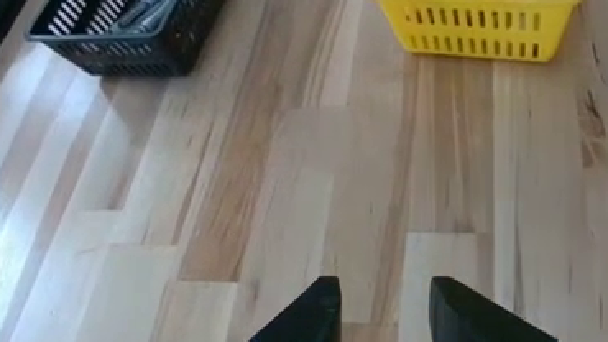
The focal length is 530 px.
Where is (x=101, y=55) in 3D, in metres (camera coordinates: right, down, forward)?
(-0.138, -0.079, 0.383)

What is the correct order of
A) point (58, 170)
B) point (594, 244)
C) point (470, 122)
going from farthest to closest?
point (58, 170) > point (470, 122) > point (594, 244)

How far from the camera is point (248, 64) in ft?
1.244

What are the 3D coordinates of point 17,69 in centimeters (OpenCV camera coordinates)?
(-23.2, -8.1, 45.7)

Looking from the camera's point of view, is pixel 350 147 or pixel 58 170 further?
pixel 58 170

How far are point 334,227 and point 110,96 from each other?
213 millimetres

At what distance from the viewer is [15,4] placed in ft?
1.650

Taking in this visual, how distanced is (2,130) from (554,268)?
395 millimetres

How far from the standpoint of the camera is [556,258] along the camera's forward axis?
24.1 cm

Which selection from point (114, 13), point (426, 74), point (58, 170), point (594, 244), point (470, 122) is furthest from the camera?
point (114, 13)

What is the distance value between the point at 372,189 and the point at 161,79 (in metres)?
0.190

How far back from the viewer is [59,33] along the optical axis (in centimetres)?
40.0

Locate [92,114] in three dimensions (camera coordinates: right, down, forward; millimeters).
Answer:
(-151, -40, 399)

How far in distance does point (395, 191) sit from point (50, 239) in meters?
0.219

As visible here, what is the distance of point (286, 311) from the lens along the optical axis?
0.084 meters

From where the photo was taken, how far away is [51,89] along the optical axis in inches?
16.89

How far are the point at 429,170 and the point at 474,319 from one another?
8.50 inches

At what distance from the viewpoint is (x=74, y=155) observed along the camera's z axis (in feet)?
1.247

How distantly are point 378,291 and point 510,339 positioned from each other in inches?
7.55

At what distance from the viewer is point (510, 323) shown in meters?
0.077

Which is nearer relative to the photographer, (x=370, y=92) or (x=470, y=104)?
(x=470, y=104)

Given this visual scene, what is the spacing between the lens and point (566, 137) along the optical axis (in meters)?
0.276

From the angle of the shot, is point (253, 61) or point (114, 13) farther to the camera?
point (114, 13)
